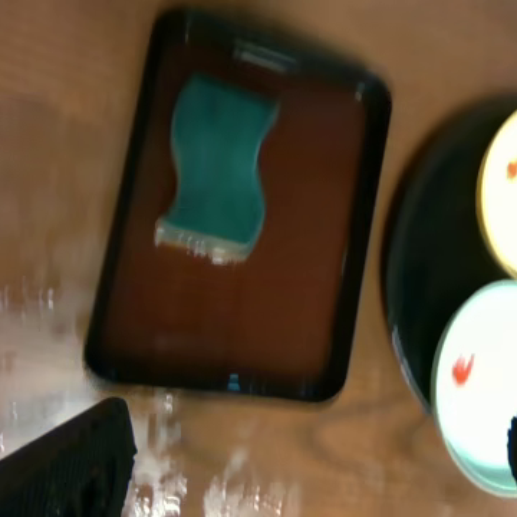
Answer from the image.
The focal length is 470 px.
Please state the horizontal and vertical adjustment that aligns the gripper's axis with the green sponge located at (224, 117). Answer: That's 0.071 m left and 0.016 m up.
Give the depth of the green sponge relative to the camera. Answer: 0.340 m, roughly.
